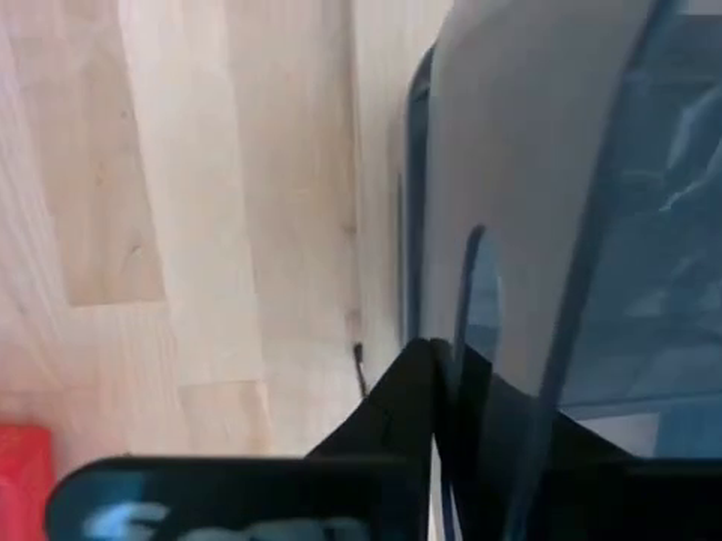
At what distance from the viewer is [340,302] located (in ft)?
0.865

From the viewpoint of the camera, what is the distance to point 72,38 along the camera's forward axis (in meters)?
0.218

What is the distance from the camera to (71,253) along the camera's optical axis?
0.243 meters

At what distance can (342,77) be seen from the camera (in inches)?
9.14

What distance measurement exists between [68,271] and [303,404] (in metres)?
0.139

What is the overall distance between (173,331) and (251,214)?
0.075 meters

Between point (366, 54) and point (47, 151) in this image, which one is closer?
point (366, 54)

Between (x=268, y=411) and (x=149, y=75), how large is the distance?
0.595ft

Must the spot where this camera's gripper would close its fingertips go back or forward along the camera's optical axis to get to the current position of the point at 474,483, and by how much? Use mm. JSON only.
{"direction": "back", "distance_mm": 36}

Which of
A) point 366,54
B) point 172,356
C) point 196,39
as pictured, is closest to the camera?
point 366,54

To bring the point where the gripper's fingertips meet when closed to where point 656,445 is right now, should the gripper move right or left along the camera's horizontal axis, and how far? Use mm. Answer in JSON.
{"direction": "right", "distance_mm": 137}

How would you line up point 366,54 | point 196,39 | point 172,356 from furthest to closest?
point 172,356
point 196,39
point 366,54

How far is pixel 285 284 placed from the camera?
0.845 ft

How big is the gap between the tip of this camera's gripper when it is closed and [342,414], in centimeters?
18.7

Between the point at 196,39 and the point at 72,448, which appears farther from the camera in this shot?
the point at 72,448

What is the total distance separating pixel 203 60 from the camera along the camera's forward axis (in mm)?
225

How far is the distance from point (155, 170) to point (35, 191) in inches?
2.20

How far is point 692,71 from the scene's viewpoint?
0.631 feet

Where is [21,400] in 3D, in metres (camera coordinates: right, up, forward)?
(-0.178, -0.068, 0.261)

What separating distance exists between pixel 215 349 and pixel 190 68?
14.0 centimetres

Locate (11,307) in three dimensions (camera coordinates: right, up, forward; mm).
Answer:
(-174, -18, 247)

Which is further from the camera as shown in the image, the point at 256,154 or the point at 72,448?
the point at 72,448

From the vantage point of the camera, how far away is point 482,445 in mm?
69

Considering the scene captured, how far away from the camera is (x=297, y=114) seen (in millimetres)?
235

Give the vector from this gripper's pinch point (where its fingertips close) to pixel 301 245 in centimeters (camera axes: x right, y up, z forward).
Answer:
(-4.6, 3.2, 14.4)

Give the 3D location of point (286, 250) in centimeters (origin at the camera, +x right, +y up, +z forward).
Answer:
(-3.8, 1.0, 25.3)

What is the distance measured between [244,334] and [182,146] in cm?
10.0
